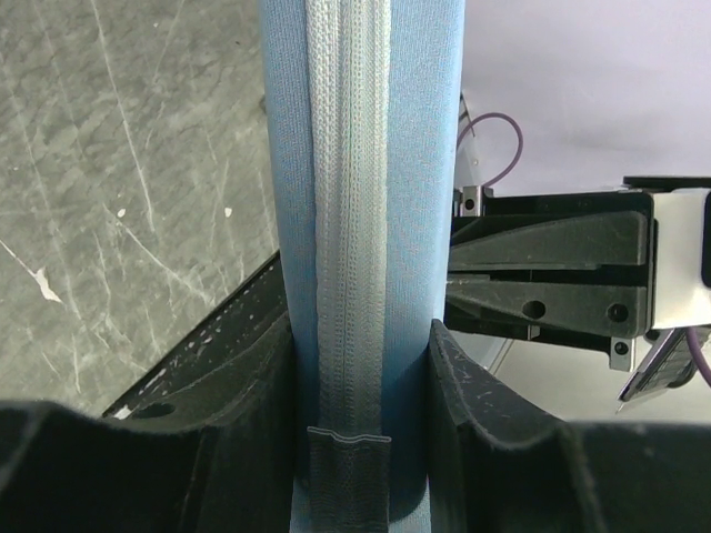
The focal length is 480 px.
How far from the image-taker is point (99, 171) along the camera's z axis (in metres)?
0.425

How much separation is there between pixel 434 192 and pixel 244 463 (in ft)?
0.213

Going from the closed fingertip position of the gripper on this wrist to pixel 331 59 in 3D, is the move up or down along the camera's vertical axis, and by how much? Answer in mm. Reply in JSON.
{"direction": "up", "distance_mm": 58}

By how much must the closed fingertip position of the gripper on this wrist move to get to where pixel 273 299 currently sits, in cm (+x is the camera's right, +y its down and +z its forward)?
(-9.9, 2.0, 42.4)

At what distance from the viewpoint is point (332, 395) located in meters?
0.110

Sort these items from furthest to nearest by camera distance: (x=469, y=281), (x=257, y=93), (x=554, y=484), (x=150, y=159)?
1. (x=257, y=93)
2. (x=150, y=159)
3. (x=469, y=281)
4. (x=554, y=484)

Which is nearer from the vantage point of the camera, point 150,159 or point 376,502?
point 376,502

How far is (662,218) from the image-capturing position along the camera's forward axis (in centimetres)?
19.0

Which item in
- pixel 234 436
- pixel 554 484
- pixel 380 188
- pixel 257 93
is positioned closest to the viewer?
pixel 554 484

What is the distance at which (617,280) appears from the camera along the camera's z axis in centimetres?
19.2

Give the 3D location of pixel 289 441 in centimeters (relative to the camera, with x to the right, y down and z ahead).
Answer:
(-1.4, 3.9, 10.7)

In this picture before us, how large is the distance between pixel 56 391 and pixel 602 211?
0.442m

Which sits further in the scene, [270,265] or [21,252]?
[270,265]

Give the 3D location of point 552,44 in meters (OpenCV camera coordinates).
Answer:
(0.277, -0.311, 0.653)

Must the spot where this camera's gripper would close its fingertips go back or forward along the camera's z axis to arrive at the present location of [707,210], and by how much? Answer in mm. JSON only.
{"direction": "forward", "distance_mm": 36}

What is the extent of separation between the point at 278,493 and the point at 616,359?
0.555 feet

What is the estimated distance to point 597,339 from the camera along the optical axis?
0.213 meters

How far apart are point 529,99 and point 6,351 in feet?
2.361

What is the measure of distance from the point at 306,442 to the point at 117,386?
1.335 ft

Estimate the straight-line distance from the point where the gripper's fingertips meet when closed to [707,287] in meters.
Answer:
0.144

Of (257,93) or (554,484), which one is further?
(257,93)

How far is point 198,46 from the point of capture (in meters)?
0.474

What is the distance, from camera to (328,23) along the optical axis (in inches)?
3.51

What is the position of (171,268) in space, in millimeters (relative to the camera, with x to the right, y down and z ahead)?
(-179, 2, 482)

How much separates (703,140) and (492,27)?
1.092ft

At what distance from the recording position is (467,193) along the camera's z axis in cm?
25.3

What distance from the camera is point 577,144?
0.729 m
